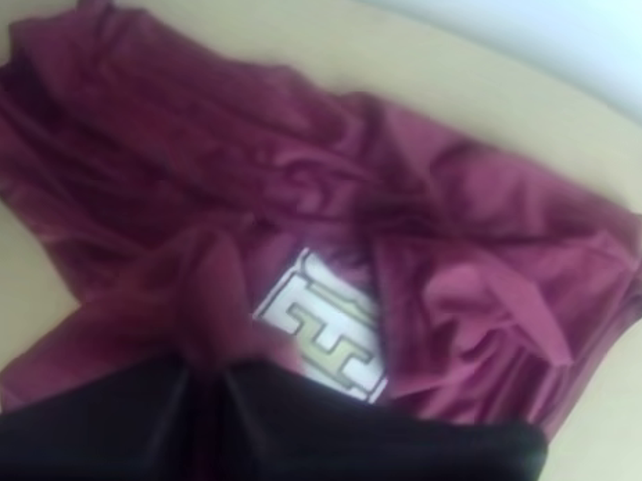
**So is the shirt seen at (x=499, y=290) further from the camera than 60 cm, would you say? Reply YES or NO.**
NO

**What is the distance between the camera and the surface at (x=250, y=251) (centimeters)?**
Roughly 30.4 cm.

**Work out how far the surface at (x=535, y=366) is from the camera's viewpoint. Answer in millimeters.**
Close to 275 mm.

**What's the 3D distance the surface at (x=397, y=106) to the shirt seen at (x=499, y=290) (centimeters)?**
Just about 16.2 cm.

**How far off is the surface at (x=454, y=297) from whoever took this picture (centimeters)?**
I'd estimate 26.0 cm.

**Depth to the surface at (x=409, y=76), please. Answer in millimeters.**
That's 390 mm.

